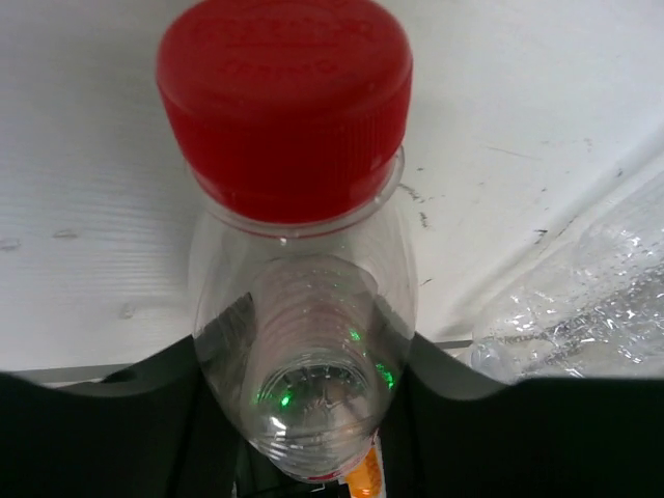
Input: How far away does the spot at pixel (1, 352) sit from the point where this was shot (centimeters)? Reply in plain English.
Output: The spot at pixel (1, 352) sits 16.3 centimeters from the camera.
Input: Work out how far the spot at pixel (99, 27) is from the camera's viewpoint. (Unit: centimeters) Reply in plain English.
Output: From the lens, the spot at pixel (99, 27) is about 7.1 centimeters away.
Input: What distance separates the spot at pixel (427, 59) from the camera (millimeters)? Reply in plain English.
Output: The camera is separated from the spot at pixel (427, 59) by 93 millimeters.
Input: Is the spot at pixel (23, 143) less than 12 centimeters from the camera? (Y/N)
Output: Y
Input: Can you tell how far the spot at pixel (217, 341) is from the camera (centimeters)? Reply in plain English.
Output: Measured from the camera, the spot at pixel (217, 341) is 9.7 centimeters away.
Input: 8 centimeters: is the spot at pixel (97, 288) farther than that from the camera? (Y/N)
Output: Y
